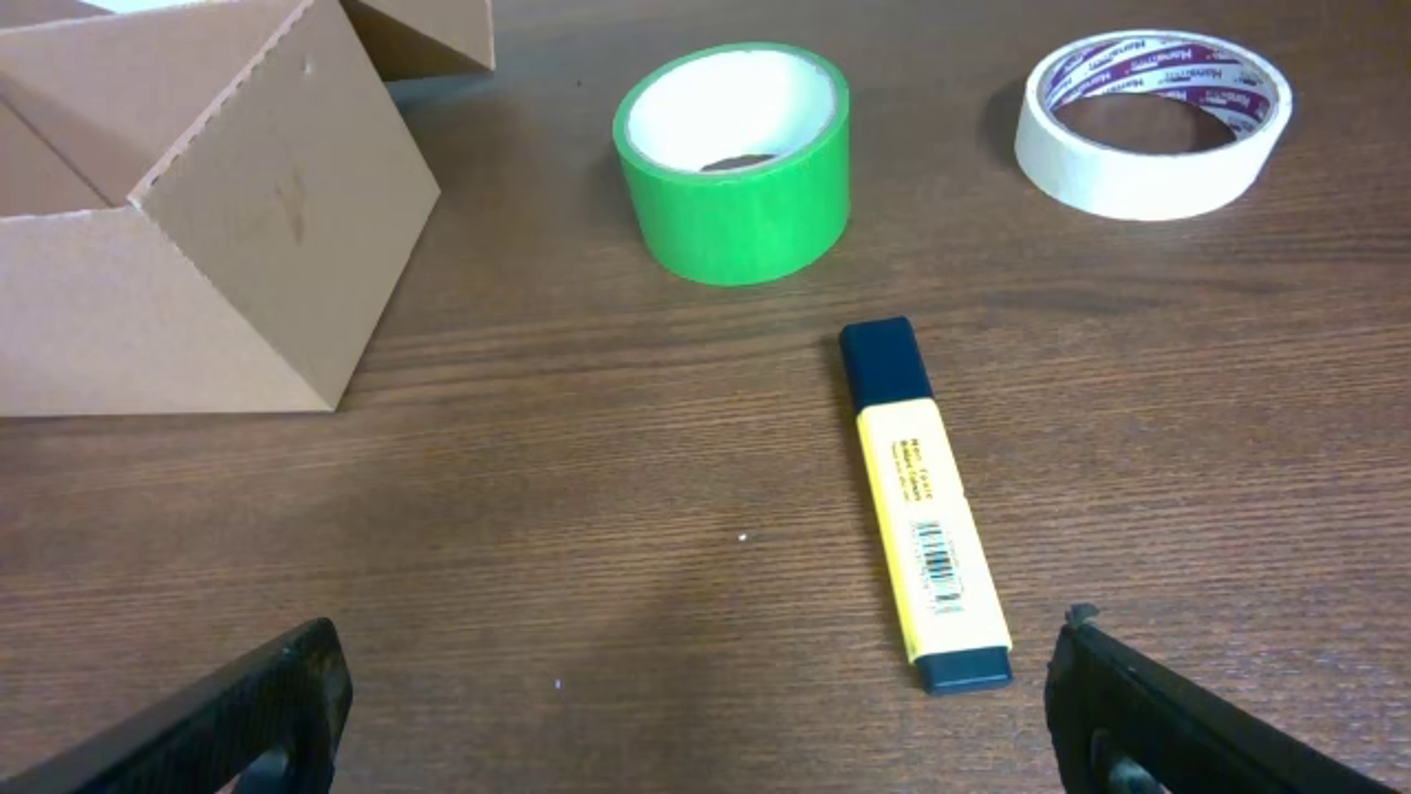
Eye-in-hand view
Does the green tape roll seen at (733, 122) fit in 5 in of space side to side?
yes
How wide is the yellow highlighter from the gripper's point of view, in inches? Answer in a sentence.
The width across the yellow highlighter works out to 1.0 in.
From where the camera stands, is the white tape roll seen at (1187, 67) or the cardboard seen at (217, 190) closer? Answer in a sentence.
Between the white tape roll seen at (1187, 67) and the cardboard seen at (217, 190), the one that comes first in depth is the cardboard.
